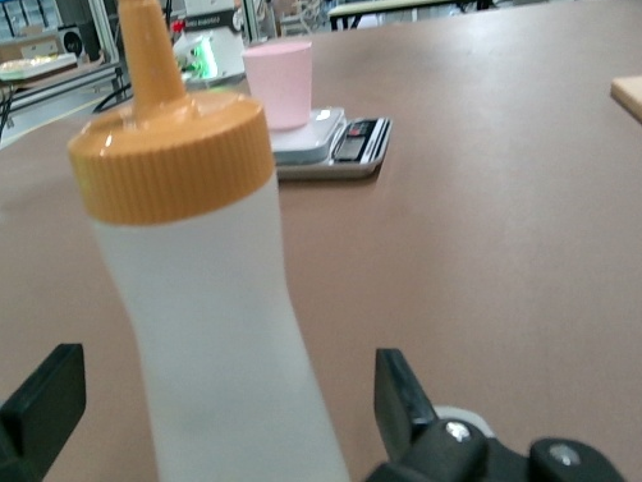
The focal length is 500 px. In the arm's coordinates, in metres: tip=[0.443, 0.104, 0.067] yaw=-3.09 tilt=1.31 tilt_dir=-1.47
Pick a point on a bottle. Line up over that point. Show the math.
Bottle: pixel (219, 316)
Going straight down, the gripper lands at: (233, 357)
Offset right in the picture ≈ 0.006 m (measured in the arm's xy plane; from this camera angle, the point appears left of the landing spot)
Offset up in the picture ≈ -0.027 m (measured in the arm's xy plane; from this camera angle, the point appears above the landing spot)
Picture right, in the arm's axes = (cos(yaw), sin(yaw)) = (cos(-3.09), sin(-3.09)) = (-0.999, -0.052)
Picture up, in the arm's axes = (-sin(yaw), cos(yaw)) = (0.052, -0.999)
Move = offset right · picture right + offset up · picture up = 0.006 · (-0.999, -0.052) + (-0.027) · (0.052, -0.999) = (-0.007, 0.027) m
New position = tip + move = (0.443, 0.104) + (-0.007, 0.027) = (0.436, 0.131) m
Distance to move = √((-0.007)² + 0.027²) = 0.028 m
Lined up before the move (within 0.02 m)? 0.028 ≥ 0.02, so no
